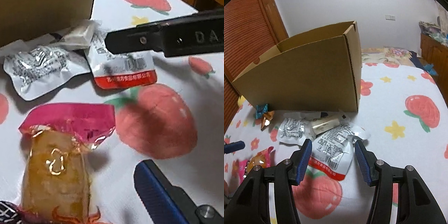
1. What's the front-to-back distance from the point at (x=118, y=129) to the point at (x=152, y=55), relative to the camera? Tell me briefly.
Approximately 0.068 m.
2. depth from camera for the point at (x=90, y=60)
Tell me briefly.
Estimated at 0.201 m.
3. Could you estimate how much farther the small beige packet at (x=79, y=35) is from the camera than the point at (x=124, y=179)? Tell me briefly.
My estimate is 0.044 m.
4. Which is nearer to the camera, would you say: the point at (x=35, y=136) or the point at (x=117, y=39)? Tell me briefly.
The point at (x=35, y=136) is closest.
